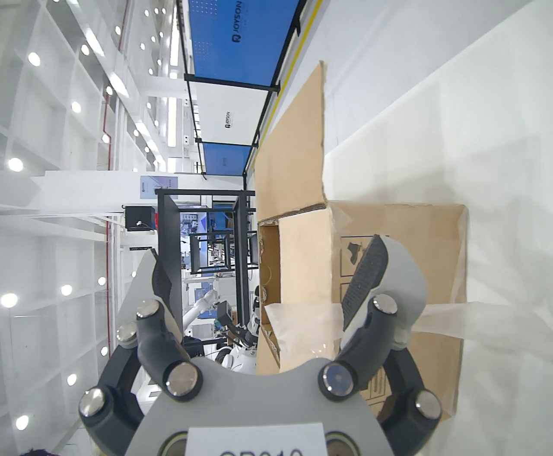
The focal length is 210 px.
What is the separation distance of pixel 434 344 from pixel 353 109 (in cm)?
141.4

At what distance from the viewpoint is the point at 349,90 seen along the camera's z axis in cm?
128.3

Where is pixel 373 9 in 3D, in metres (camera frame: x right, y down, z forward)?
(0.563, -1.199, 1.023)

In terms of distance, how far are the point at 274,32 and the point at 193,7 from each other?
0.72 meters

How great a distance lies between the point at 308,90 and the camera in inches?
7.00

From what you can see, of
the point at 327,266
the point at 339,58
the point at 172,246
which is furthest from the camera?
the point at 339,58

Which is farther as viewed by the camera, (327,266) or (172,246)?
(172,246)

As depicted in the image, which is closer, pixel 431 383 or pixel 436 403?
pixel 436 403

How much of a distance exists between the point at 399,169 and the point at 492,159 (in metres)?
0.11

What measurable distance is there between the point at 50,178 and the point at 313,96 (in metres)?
4.16

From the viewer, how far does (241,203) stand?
91.9cm

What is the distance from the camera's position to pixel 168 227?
87.6 cm

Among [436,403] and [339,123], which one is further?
[339,123]

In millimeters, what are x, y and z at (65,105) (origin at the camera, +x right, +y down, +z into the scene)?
(-3525, -2114, 3286)

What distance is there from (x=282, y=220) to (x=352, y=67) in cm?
149.2

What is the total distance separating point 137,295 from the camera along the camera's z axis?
8.7 cm

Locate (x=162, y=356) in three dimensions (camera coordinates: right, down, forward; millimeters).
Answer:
(-34, 40, 64)

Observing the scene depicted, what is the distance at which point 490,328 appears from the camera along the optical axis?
17.9cm

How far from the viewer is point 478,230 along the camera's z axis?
0.621 feet

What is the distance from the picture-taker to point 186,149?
5310mm

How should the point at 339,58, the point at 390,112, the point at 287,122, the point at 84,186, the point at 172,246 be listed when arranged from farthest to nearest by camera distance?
the point at 84,186 > the point at 339,58 > the point at 172,246 > the point at 390,112 > the point at 287,122

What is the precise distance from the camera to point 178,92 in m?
4.84

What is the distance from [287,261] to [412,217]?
134 mm
